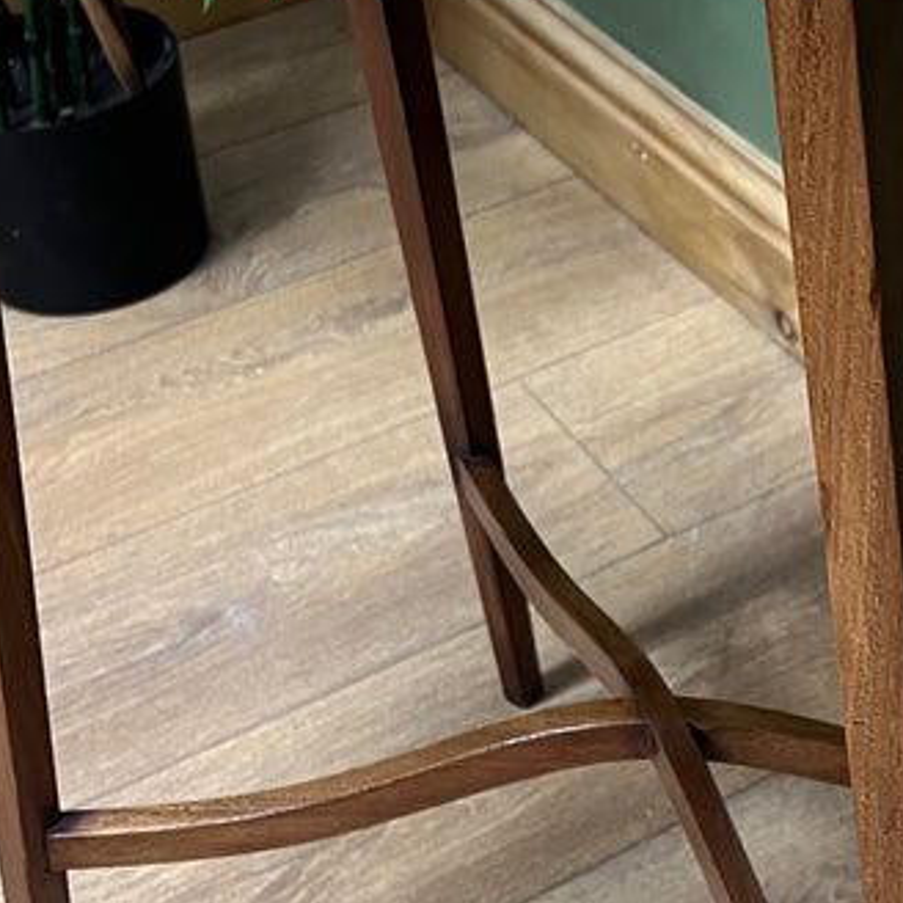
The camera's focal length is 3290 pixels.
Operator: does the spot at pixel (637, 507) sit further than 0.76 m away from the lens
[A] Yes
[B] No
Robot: [A]
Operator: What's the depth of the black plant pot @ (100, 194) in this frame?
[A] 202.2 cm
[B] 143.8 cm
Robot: [A]
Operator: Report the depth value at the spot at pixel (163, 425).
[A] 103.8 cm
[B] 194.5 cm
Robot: [B]
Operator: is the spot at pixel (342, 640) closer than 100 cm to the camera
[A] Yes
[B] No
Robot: [B]
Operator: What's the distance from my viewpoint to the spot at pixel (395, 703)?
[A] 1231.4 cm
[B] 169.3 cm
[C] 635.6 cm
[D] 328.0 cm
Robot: [B]
